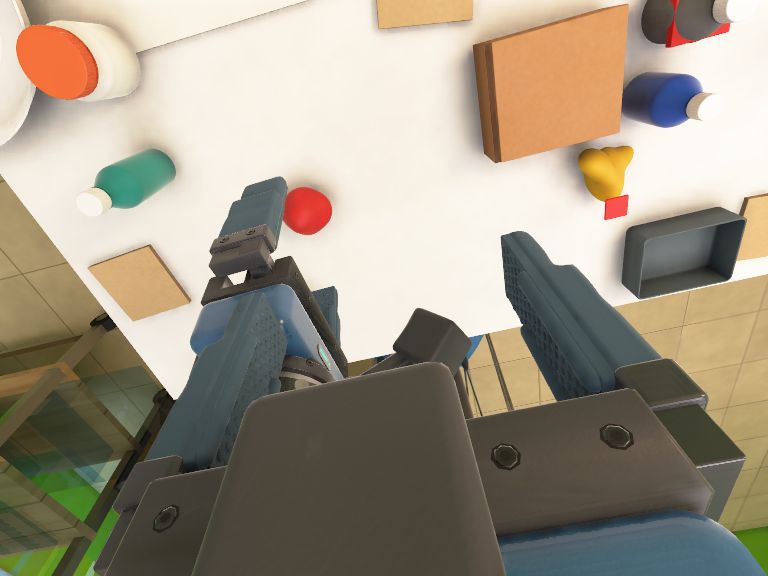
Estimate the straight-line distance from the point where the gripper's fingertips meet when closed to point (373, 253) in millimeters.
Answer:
401

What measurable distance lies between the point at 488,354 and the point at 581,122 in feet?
4.424

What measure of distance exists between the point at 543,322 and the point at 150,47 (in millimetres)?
501

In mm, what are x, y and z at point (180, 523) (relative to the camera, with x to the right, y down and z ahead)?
(-36, 41, 68)

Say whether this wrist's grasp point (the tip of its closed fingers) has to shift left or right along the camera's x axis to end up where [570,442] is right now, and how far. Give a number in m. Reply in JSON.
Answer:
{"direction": "right", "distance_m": 0.030}

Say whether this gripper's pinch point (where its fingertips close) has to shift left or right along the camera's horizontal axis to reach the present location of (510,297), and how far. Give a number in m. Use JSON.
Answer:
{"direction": "right", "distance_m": 0.048}

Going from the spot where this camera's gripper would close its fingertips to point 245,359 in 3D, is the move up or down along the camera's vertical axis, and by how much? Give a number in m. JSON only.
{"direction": "down", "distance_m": 0.021}

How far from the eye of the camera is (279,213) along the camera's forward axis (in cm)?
23.5

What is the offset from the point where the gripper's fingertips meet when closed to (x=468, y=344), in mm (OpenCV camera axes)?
(38, 24, 18)

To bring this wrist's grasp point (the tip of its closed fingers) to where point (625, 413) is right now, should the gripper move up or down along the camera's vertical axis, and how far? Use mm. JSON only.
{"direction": "down", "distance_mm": 19}

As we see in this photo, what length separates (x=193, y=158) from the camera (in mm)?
478

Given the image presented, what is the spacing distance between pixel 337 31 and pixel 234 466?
0.474m

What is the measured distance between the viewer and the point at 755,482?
225.2cm

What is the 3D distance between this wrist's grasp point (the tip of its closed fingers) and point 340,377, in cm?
9.6

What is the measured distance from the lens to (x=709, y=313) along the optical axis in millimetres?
1587

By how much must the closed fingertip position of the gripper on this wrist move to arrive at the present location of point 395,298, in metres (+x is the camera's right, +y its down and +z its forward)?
(0.017, 0.014, 0.439)

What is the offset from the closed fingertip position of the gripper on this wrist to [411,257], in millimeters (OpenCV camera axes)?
(39, -46, 403)

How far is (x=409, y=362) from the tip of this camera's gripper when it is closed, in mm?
37

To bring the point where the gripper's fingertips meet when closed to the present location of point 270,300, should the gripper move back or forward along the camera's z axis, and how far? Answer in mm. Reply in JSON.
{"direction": "forward", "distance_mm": 23}

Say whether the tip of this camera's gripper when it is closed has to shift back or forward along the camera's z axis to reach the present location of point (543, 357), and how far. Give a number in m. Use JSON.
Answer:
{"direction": "back", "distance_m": 0.037}
